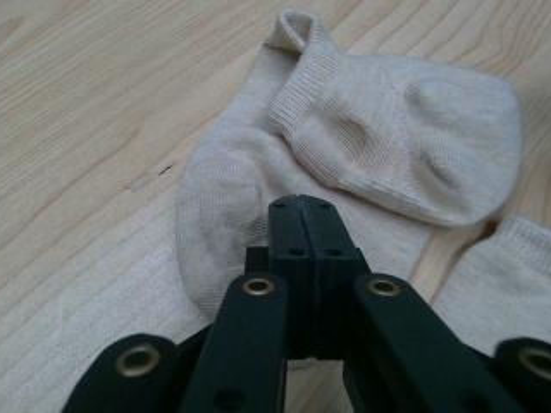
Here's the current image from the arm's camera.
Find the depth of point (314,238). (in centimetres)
About 8.0 centimetres.
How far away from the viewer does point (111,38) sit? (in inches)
About 6.3 inches.
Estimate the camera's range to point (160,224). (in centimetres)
About 11.9 centimetres.
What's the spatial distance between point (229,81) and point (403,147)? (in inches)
About 2.8 inches.
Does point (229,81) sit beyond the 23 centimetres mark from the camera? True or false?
False.
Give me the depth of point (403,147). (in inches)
About 4.8 inches.
